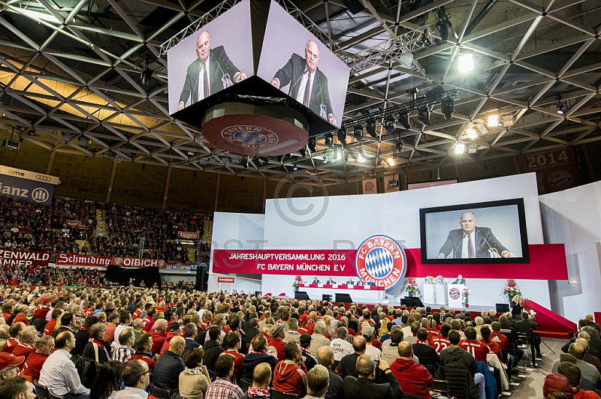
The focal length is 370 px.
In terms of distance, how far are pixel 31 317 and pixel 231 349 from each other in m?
7.53

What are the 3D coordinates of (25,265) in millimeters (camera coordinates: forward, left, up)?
(23562, 17365, -4157)

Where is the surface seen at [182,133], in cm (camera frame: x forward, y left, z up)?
(2645, 835, 467)

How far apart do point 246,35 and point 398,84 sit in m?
10.2

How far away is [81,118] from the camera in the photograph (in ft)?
71.3

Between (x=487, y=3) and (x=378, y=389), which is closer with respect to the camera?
(x=378, y=389)

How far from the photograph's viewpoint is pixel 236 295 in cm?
1861

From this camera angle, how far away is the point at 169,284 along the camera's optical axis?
30219 millimetres

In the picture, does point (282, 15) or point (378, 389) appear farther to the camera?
point (282, 15)

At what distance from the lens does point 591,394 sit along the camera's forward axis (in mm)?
3266

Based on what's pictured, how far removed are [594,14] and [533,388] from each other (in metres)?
12.9

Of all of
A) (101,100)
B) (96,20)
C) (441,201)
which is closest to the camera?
(96,20)

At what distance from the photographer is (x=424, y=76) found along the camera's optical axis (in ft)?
48.6

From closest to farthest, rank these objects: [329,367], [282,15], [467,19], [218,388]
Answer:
1. [218,388]
2. [329,367]
3. [282,15]
4. [467,19]

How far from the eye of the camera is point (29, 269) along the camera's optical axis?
77.5 feet

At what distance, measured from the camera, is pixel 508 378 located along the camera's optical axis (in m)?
7.40

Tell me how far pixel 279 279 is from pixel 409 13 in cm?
1598

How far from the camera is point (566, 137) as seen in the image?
69.8ft

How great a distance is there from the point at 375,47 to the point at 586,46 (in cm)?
715

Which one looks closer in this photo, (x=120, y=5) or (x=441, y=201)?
(x=120, y=5)

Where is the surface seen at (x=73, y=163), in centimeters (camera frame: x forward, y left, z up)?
(2980, 1811, 291)

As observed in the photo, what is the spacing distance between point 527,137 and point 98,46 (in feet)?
71.1

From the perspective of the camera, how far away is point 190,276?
31734 millimetres
